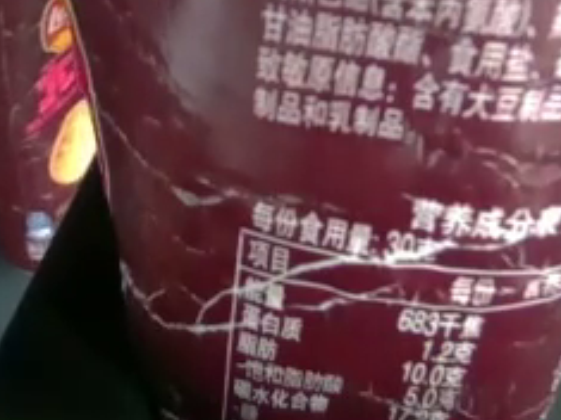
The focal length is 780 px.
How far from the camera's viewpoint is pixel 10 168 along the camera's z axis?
12.88 inches

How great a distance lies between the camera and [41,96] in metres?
0.304

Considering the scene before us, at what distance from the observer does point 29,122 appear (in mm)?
312

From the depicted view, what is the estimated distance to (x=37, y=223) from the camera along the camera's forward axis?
35.7 centimetres

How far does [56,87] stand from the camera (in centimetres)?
30.6
